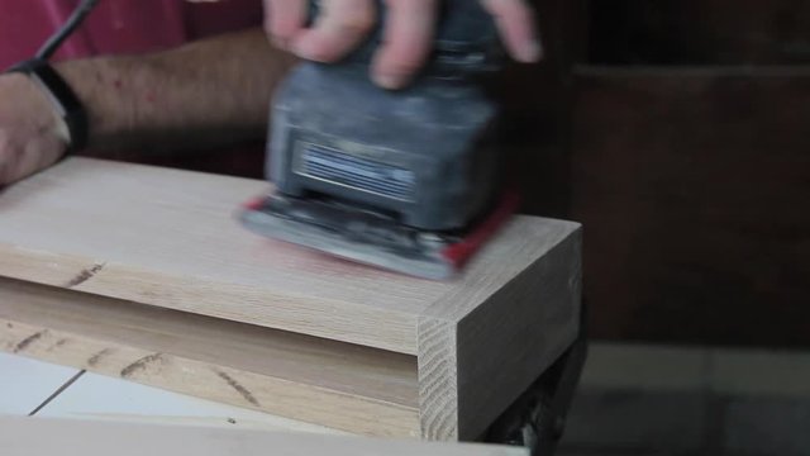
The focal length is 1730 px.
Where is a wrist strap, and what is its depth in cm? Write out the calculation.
Position in the image: (58, 99)
Opposite edges: (31, 60), (86, 145)
Apparent span = sqrt((86 - 31)^2 + (145 - 60)^2) = 101 px
Real span: about 5.8 cm
Depth = focal length * real span / apparent span = 1730 * 5.8 / 101 = 99.3 cm
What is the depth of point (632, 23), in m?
1.473
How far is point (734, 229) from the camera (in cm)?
147.7
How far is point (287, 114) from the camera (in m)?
0.778
